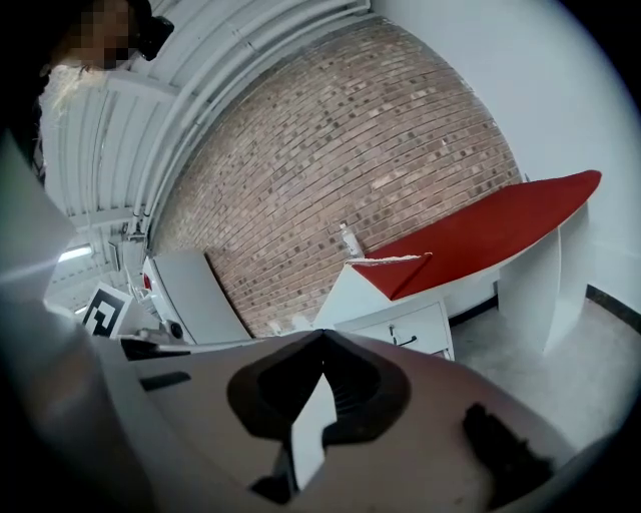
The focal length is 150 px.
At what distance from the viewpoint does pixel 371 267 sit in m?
0.613

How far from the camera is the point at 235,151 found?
1.015 meters

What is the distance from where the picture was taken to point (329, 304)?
493 mm

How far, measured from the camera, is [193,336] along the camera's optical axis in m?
0.927

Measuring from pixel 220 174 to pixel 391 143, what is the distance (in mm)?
1385

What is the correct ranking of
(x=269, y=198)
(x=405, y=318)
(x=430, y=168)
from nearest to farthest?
(x=405, y=318)
(x=430, y=168)
(x=269, y=198)

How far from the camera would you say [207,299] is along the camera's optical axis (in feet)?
3.900

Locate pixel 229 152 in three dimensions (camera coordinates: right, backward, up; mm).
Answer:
(-819, -1033, 907)

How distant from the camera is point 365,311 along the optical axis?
34.2cm

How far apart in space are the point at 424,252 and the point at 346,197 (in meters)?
0.590

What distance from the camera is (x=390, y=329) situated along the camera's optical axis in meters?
0.385

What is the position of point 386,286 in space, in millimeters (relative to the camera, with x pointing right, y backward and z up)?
(167, -386, -79)

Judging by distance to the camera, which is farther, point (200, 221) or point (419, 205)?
point (200, 221)

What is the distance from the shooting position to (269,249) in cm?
113.0

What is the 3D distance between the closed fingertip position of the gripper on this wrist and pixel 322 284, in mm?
975

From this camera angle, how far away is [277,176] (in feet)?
3.176

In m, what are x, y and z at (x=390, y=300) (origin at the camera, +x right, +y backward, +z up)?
(0.149, -0.317, -0.097)

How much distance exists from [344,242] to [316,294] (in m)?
0.436

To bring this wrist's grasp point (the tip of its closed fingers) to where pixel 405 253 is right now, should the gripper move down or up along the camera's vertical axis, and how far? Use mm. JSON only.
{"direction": "up", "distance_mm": 64}

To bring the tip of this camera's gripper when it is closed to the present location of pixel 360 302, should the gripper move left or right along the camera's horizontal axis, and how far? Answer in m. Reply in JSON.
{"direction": "right", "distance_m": 0.106}

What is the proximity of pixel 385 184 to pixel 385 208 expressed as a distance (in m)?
0.142

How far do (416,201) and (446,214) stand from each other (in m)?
0.203

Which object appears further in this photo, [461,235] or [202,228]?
[202,228]

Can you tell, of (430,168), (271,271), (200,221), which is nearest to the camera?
(430,168)

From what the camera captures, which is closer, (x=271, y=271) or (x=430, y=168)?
(x=430, y=168)

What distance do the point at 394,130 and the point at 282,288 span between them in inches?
52.92

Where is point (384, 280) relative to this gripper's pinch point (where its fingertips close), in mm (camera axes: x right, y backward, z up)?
(186, -322, -16)
